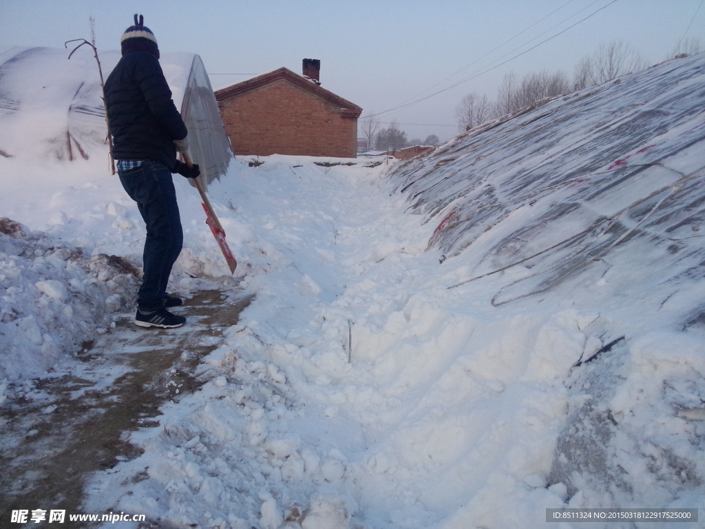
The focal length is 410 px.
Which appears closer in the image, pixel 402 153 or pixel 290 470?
pixel 290 470

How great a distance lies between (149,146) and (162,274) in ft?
2.82

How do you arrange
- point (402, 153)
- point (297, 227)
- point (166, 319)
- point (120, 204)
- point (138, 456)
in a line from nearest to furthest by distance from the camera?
point (138, 456), point (166, 319), point (120, 204), point (297, 227), point (402, 153)

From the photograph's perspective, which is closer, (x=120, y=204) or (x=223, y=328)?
(x=223, y=328)

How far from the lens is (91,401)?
2037 mm

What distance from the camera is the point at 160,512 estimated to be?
1.45 meters

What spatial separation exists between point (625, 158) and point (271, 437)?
3818 millimetres

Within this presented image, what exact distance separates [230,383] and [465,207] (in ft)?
12.4

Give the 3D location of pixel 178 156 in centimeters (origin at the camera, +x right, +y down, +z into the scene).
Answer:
(-244, -151, 581)

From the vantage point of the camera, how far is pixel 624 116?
17.6 ft

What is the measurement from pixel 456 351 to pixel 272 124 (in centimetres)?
1738

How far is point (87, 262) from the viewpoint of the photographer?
317cm

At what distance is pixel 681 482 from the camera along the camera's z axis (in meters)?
1.25

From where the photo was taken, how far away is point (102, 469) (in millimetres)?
1590

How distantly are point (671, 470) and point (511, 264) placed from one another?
1.93 metres

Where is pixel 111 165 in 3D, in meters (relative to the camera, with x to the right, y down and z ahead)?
(-3.07, -1.26, 5.28)

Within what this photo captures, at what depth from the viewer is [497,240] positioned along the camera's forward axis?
3584 millimetres

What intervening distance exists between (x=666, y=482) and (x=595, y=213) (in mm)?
2253

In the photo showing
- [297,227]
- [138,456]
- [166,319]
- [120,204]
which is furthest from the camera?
[297,227]

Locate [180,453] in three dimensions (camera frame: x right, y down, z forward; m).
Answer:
(-0.71, 0.78, 1.70)

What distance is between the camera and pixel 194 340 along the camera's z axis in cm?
271

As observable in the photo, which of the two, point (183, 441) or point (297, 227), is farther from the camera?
point (297, 227)

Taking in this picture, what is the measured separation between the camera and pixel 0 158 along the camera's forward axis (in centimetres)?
505
